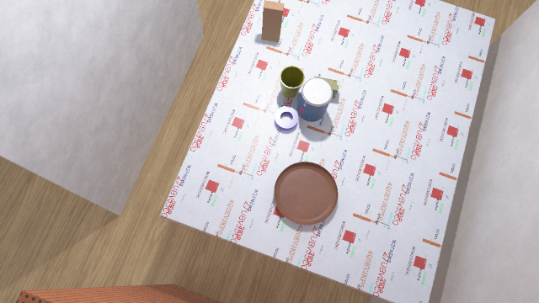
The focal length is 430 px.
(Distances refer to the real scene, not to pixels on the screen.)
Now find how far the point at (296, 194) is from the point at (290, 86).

11.3 in

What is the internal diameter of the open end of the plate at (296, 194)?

6.0 in

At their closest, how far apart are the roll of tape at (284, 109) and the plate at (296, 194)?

3.6 in

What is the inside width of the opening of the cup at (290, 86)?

2.2 in

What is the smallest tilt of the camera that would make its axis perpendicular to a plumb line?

73°

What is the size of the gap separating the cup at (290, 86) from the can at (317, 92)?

0.3 in

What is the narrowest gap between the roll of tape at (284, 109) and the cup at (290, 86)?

1.1 in

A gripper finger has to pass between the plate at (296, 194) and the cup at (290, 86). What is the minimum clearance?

6.8 in

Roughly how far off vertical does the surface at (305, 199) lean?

90°

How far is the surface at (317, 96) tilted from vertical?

90°

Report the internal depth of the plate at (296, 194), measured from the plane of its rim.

0.6 in

